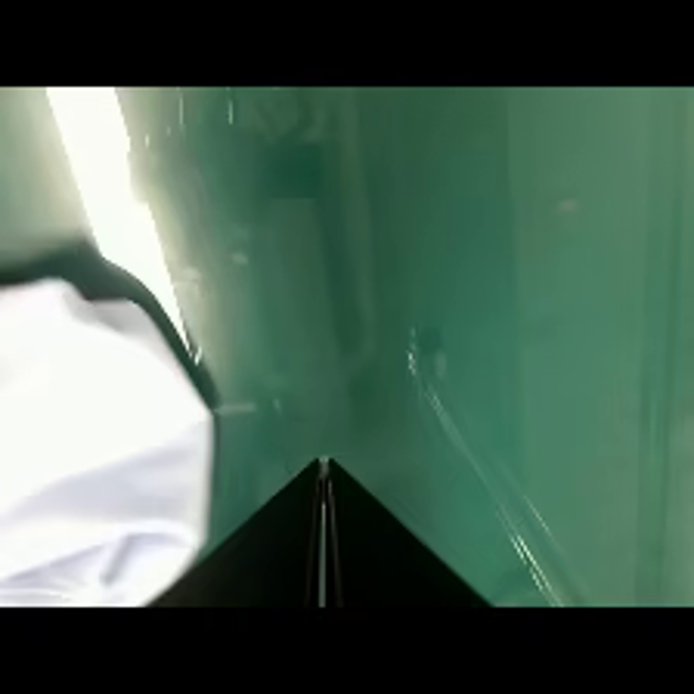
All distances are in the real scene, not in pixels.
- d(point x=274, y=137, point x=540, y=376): 17 centimetres
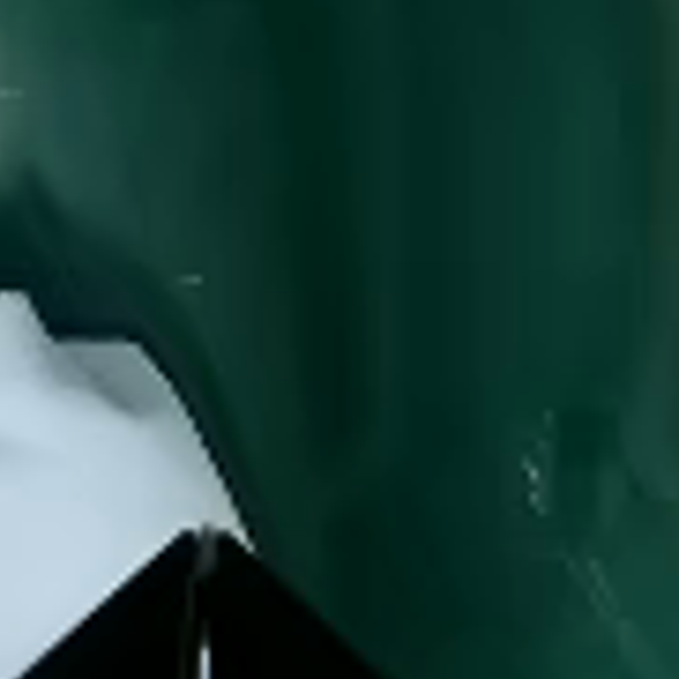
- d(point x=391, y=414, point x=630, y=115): 7 centimetres
